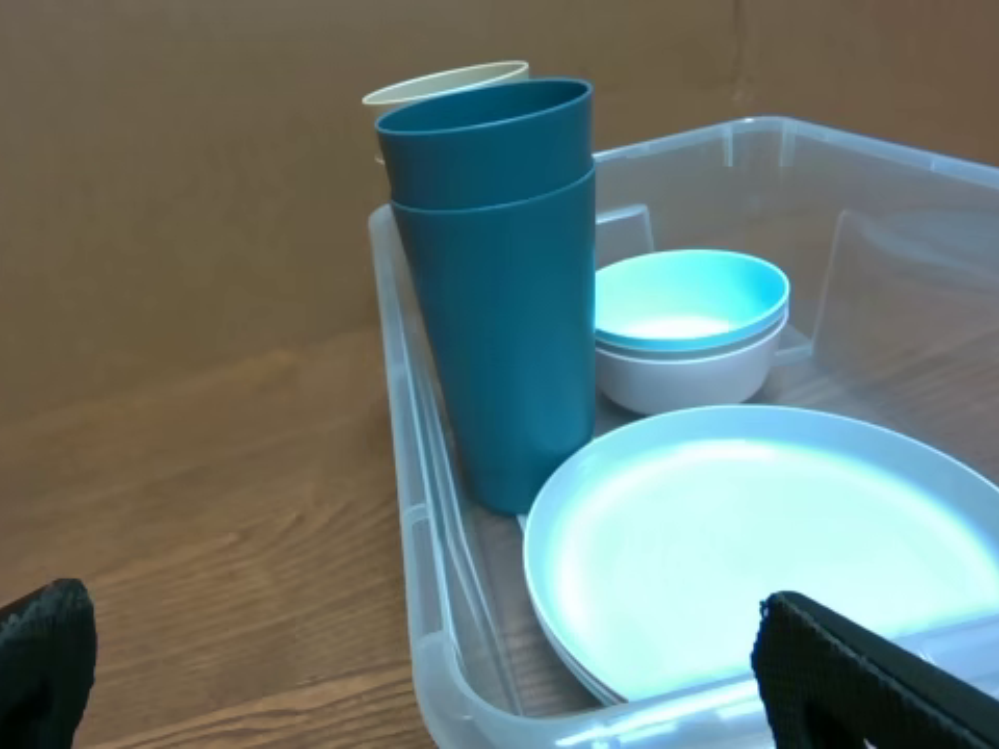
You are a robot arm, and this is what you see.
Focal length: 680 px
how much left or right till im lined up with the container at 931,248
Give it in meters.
0.247 right
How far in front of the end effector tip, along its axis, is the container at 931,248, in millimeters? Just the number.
255
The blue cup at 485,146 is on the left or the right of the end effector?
right
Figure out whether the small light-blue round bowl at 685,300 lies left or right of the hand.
right
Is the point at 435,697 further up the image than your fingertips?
no
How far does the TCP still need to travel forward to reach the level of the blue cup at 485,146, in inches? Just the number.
7.3
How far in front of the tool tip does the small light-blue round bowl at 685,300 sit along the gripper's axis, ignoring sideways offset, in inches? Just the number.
13.5
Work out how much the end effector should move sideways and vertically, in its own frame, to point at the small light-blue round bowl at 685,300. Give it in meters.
0.164 right, then 0.075 down
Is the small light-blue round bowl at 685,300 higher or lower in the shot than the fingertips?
higher
